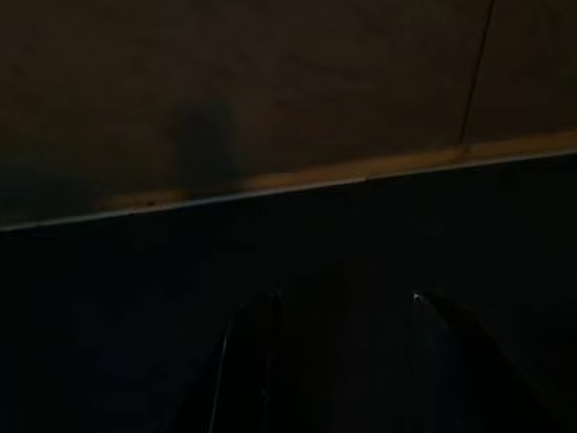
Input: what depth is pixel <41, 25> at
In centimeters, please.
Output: about 47.3 centimeters
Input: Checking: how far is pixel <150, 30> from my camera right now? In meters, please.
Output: about 0.482 meters
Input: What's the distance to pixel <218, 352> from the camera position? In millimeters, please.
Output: about 86 millimeters
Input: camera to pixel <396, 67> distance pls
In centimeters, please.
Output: about 54.7 centimeters
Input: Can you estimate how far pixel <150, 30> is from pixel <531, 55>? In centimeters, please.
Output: about 36.1 centimeters
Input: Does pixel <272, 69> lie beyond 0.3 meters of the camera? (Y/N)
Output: Y
